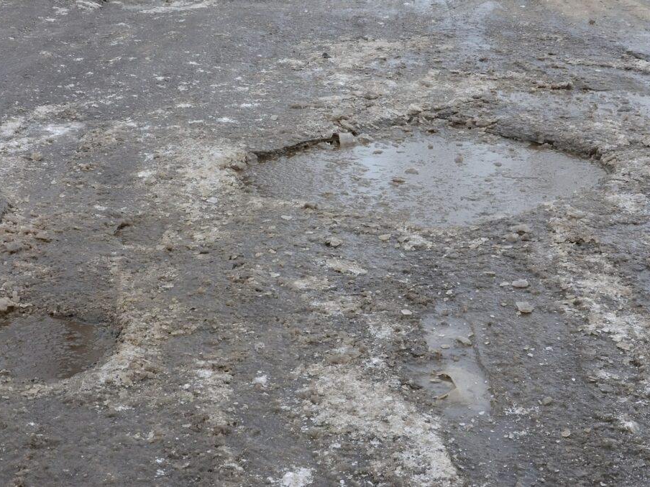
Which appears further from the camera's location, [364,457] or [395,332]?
[395,332]

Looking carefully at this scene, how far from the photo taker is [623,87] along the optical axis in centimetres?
721

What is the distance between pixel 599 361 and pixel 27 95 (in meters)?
5.83

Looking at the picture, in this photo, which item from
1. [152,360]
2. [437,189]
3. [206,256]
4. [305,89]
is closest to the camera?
[152,360]

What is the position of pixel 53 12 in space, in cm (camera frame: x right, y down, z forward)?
(-368, -313, 962)

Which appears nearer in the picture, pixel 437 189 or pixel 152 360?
pixel 152 360

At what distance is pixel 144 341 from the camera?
12.7 ft

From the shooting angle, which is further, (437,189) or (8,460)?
(437,189)

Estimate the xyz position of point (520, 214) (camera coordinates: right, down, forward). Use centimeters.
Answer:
(140, -21, 512)

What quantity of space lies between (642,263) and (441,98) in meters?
3.04

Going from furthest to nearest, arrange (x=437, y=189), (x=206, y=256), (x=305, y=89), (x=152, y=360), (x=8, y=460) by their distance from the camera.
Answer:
(x=305, y=89)
(x=437, y=189)
(x=206, y=256)
(x=152, y=360)
(x=8, y=460)

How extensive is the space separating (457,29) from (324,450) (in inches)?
279

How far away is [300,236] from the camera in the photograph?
484 cm

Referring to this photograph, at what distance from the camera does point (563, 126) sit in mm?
6362

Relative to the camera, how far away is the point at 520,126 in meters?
6.43

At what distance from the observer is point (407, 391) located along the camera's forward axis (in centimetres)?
359

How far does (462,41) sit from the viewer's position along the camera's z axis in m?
8.63

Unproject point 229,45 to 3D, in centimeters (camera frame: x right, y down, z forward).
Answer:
(-113, -235, 844)

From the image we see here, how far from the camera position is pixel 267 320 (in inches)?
160

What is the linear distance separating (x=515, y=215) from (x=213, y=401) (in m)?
2.68

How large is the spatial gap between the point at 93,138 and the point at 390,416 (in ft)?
13.1

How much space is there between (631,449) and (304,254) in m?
2.25

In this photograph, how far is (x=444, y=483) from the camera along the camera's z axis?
10.1 feet
